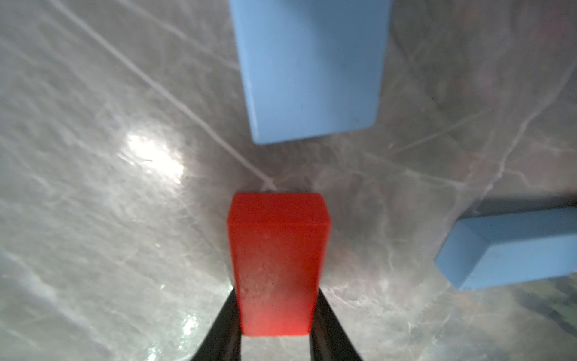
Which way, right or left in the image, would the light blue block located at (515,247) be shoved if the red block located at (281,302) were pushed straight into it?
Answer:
Right
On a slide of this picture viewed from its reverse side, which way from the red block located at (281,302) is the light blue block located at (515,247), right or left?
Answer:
Left
